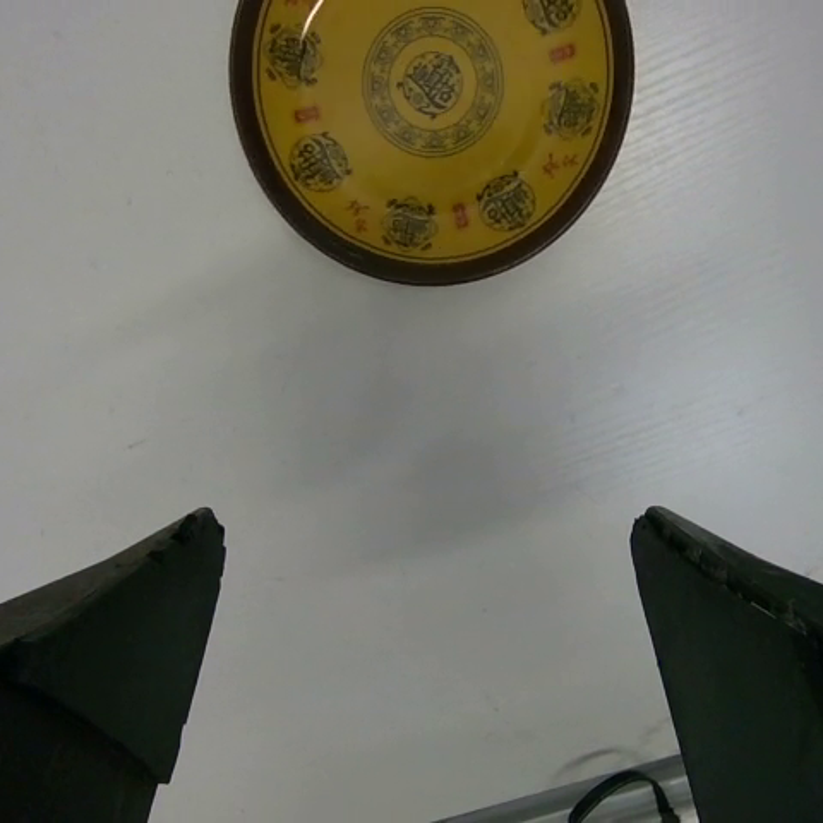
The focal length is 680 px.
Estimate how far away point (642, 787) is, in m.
0.359
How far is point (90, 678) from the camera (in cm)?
9.1
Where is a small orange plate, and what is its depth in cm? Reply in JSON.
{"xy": [431, 141], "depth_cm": 26.3}
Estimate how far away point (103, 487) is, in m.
0.336
